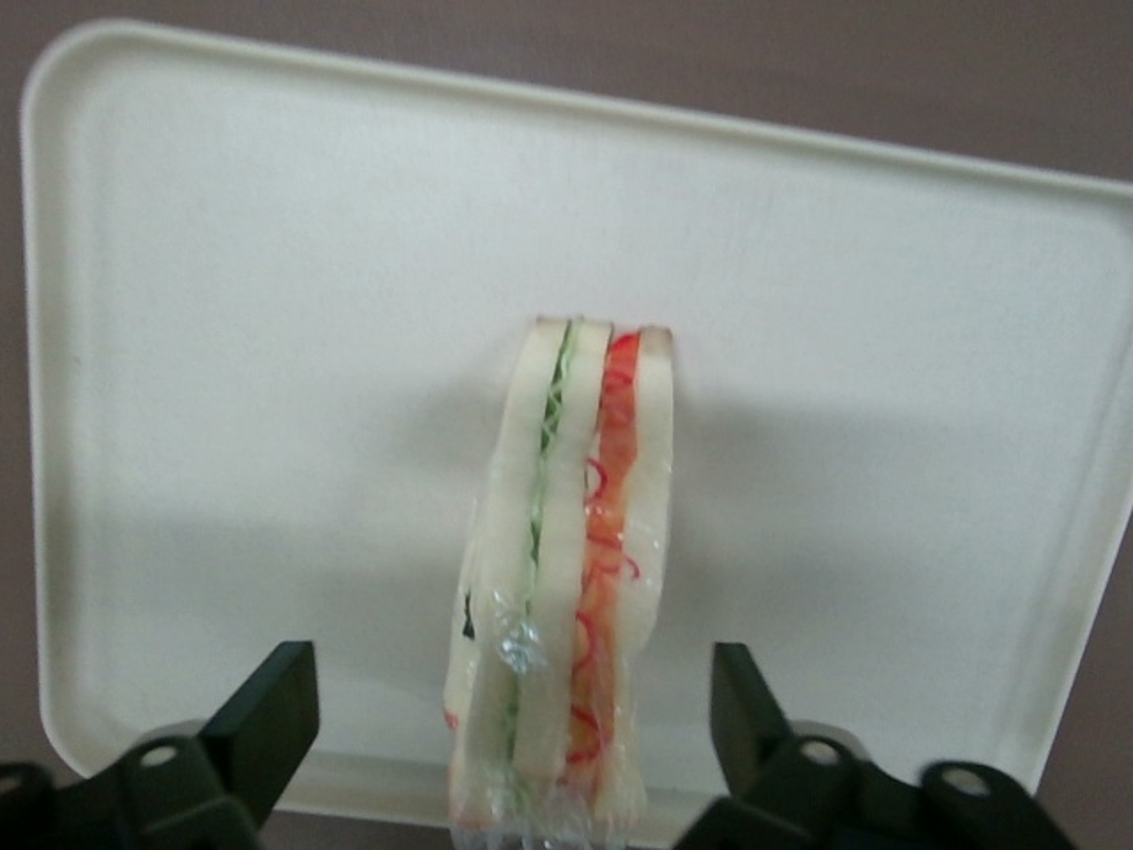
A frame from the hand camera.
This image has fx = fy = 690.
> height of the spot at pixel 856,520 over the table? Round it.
It's 0.00 m up.
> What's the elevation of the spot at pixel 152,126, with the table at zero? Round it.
Its height is 0.00 m.
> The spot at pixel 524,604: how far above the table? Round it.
Its height is 0.08 m.
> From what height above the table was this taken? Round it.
The camera is at 0.23 m.
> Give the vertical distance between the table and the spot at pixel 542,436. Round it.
Its height is 0.05 m.
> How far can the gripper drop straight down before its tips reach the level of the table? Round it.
I'd estimate 0.09 m.
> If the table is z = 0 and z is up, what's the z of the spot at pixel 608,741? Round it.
Its height is 0.09 m.
